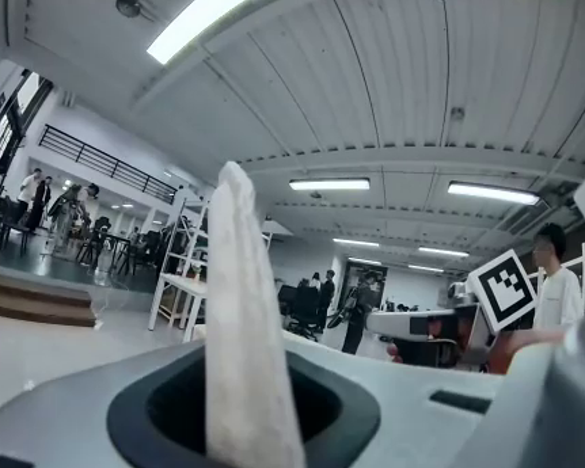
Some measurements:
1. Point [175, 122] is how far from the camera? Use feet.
7.9 ft
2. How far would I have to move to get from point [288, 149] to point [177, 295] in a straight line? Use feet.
8.4 ft
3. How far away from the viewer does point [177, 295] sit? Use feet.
7.8 ft
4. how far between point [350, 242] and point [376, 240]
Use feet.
2.3 ft
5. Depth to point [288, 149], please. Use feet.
9.3 ft
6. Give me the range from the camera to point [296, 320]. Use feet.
14.1 ft
